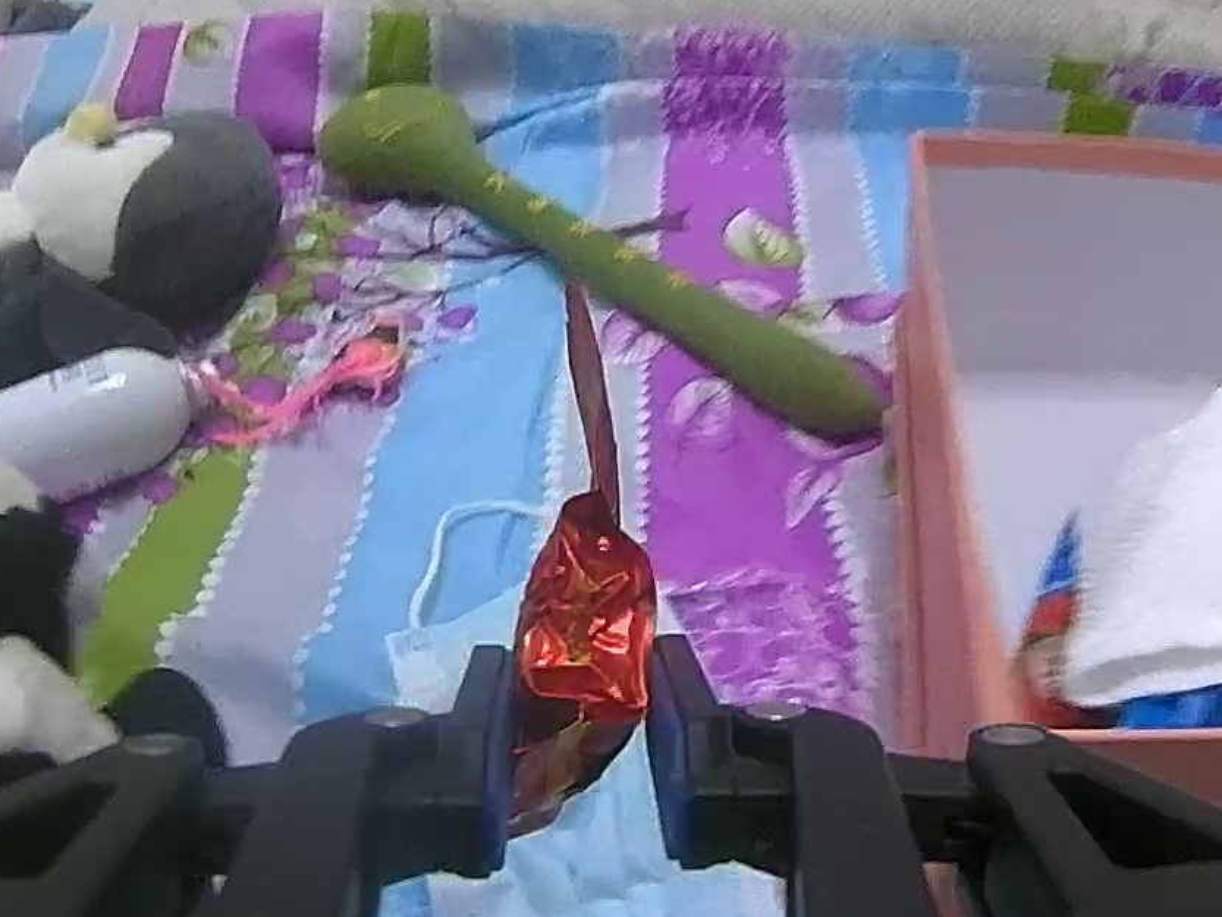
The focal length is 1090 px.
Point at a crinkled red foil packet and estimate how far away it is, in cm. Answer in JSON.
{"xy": [590, 603], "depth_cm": 15.5}
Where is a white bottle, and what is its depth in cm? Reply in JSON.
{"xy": [93, 424], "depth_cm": 46.4}
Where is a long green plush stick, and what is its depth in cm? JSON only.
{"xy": [402, 140], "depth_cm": 66.3}
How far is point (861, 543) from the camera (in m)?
0.394
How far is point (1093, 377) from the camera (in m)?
0.466
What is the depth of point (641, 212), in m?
0.610
